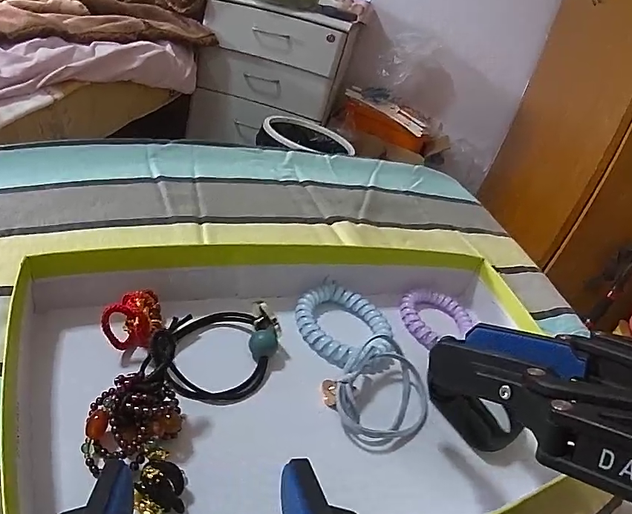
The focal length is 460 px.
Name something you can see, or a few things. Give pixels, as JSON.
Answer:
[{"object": "dark beaded bracelet", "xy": [135, 428]}]

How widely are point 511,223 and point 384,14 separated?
2.697 ft

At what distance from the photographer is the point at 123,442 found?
0.448ft

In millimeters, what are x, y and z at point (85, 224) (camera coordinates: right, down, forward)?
(-134, -24, 247)

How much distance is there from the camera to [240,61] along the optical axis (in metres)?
1.197

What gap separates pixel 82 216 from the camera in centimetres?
25.1

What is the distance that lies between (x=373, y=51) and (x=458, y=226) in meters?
1.288

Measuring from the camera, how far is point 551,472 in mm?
215

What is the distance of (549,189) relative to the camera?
1.047 metres

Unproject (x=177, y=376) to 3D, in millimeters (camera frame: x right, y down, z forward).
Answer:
(-56, 48, 175)

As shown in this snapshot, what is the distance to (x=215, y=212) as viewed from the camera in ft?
0.967

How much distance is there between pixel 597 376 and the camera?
0.559 feet

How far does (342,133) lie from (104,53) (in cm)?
77.6

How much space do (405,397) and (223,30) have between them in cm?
120.1

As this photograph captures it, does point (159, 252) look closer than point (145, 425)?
No

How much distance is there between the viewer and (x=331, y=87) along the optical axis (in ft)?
4.013

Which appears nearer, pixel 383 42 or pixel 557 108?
pixel 557 108

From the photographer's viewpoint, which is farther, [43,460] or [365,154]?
[365,154]
